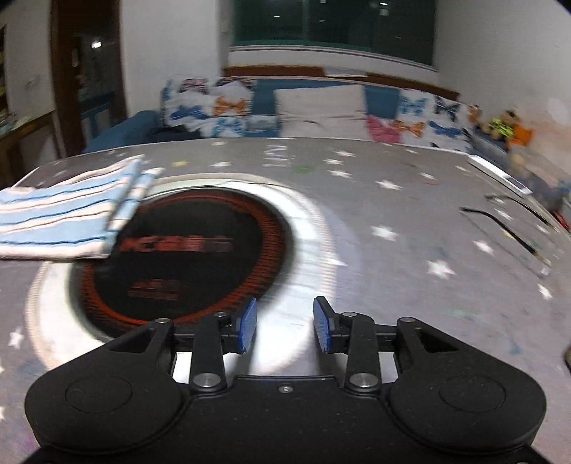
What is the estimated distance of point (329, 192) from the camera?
1.065ft

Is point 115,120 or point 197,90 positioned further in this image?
point 115,120

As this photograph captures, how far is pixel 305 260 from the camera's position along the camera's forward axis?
0.23 metres

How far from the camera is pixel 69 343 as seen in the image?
14.0 centimetres

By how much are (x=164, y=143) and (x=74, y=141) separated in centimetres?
244.2

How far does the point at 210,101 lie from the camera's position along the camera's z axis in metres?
1.52

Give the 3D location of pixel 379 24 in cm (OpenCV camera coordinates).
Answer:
(92.2, -214.0, 188.6)

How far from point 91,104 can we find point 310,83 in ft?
8.77

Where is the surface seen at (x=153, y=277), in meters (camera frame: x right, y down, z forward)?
(-0.115, 0.033, 0.209)

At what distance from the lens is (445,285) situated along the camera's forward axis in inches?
7.81

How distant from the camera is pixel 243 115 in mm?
1626

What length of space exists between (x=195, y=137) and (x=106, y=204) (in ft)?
4.01

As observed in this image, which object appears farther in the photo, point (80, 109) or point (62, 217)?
point (80, 109)

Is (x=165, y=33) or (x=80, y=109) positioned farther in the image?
(x=80, y=109)

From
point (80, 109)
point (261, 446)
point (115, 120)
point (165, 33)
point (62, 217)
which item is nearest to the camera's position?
point (261, 446)

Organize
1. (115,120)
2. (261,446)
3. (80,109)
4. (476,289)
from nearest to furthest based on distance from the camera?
(261,446) < (476,289) < (80,109) < (115,120)

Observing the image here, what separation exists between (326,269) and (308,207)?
3.91 inches

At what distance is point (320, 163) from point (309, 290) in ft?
0.83

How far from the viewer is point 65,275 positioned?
19.5 centimetres

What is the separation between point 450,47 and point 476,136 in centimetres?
116.0

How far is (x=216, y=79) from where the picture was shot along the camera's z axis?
1490 millimetres

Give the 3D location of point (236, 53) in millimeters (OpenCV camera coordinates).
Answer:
(-453, -1674, 1944)

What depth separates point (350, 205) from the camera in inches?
11.79
